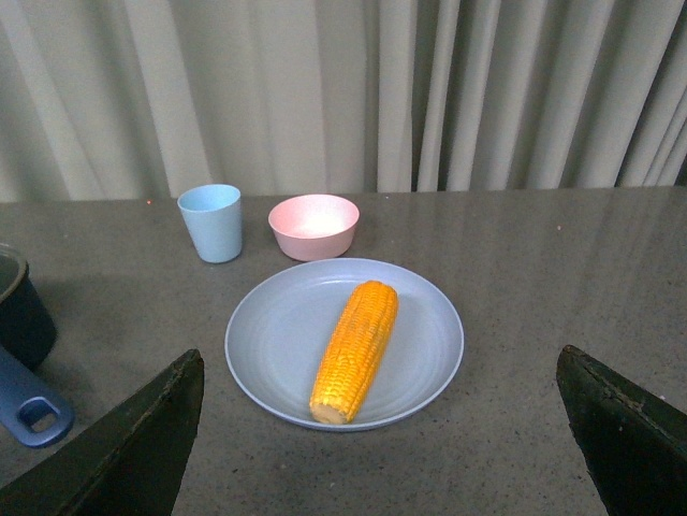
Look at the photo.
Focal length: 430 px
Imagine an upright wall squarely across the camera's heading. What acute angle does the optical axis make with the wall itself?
57 deg.

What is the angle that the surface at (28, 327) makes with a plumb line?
3 deg.

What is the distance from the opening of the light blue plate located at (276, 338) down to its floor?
2.4 cm.

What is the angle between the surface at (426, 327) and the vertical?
70 deg.

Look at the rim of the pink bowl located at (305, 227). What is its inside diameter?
10.7 cm.

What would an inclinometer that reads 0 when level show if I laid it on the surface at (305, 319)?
2 deg.

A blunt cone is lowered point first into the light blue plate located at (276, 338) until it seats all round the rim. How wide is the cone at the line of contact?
21.1 cm.

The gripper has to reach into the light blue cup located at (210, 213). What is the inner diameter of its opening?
6.8 cm.

